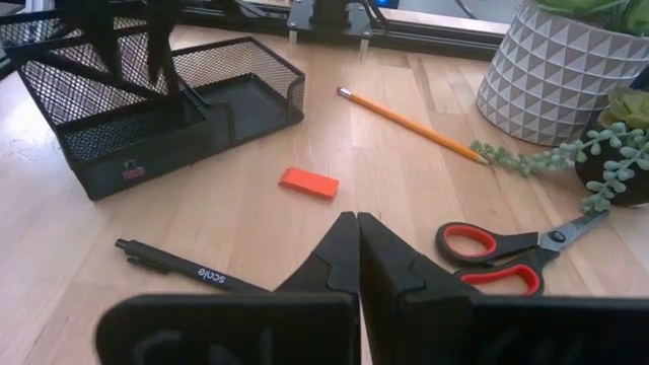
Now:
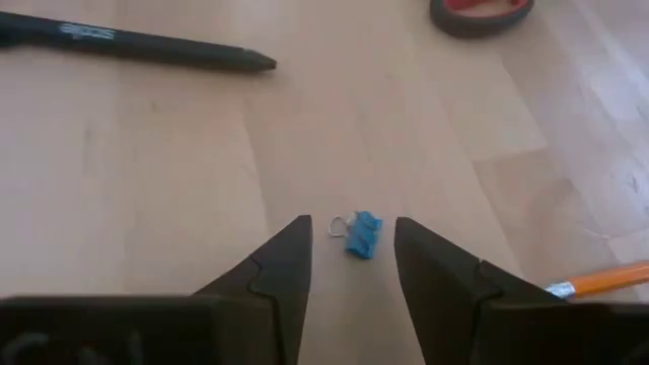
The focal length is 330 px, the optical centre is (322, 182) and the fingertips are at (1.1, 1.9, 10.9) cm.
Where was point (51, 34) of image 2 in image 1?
[191, 274]
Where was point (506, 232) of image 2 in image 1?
out of view
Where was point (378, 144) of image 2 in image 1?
out of view
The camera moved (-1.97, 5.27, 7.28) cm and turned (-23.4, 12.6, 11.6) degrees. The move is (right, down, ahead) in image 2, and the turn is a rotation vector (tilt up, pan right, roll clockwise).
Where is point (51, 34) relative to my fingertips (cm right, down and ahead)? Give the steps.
In image 1: (191, 274)
Lens distortion: small
Corrected for the turn = (191, 274) rotated by (23.4, -12.6, -11.6) degrees = (116, 173)
Shift in y = 173 − 34 = 139 px
Pixels from centre = 173 − 182 = -9 px
Depth = (focal length × move down − pixels from centre × move ahead) / shift = (330 × 5.27 − (-9) × 7.28) / 139 = (1739.1 − (-65.52)) / 139 = 1804.62 / 139 = 13.0 cm
Right of the camera = (x − centre x) × depth / focal length = (51 − 322) × 13.0 / 330 = -10.7 cm
Down from the camera = (y − centre y) × depth / focal length = (34 − 182) × 13.0 / 330 = -5.8 cm
From the fingertips = (right, down, depth) − fingertips = (-10.7, -5.8, 13.0) − (1.1, 1.9, 10.9) = (-11.8, -7.7, 2.1) cm
Between the fingers? no
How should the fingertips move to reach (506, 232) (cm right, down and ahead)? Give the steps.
In image 1: out of view, so can't triangulate
Depth ≈ 13.6 cm
Right of the camera = (x − centre x) × depth / focal length = (506 − 322) × 13.6 / 330 = 7.6 cm
Down from the camera = (y − centre y) × depth / focal length = (232 − 182) × 13.6 / 330 = 2.1 cm
From the fingertips = (right, down, depth) − fingertips = (7.6, 2.1, 13.6) − (1.1, 1.9, 10.9) = (6.5, 0.2, 2.7) cm
Between the fingers? no
